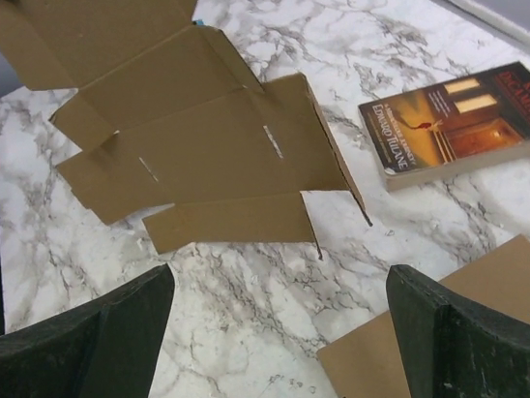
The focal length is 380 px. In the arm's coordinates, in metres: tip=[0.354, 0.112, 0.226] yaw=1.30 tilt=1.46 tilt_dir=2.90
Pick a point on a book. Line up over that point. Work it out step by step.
Book: pixel (493, 116)
Going straight down, the gripper lands at: (332, 370)
Error right in the image ≈ 0.191 m
Error up in the image ≈ 0.250 m
Image right, in the arm's axes = (cos(yaw), sin(yaw)) = (cos(1.30), sin(1.30)) = (0.267, 0.964)
Image up, in the arm's axes = (-sin(yaw), cos(yaw)) = (-0.964, 0.267)
Move = error right × image right + error up × image up = 0.191 × (0.267, 0.964) + 0.250 × (-0.964, 0.267) = (-0.190, 0.251) m
Target = tip + move = (0.354, 0.112) + (-0.190, 0.251) = (0.164, 0.363) m
Distance to move = √((-0.190)² + 0.251²) = 0.315 m
Lined up before moving (within 0.02 m)? 0.315 ≥ 0.02, so no
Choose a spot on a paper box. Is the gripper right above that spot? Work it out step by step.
Paper box: pixel (515, 281)
Going straight down, the gripper lands at: (332, 370)
Error right in the image ≈ 0.151 m
Error up in the image ≈ 0.058 m
Image right, in the arm's axes = (cos(yaw), sin(yaw)) = (cos(1.30), sin(1.30)) = (0.267, 0.964)
Image up, in the arm's axes = (-sin(yaw), cos(yaw)) = (-0.964, 0.267)
Move = error right × image right + error up × image up = 0.151 × (0.267, 0.964) + 0.058 × (-0.964, 0.267) = (-0.016, 0.161) m
Target = tip + move = (0.354, 0.112) + (-0.016, 0.161) = (0.338, 0.273) m
Distance to move = √((-0.016)² + 0.161²) = 0.162 m
Lined up (within 0.02 m)? 0.162 ≥ 0.02, so no
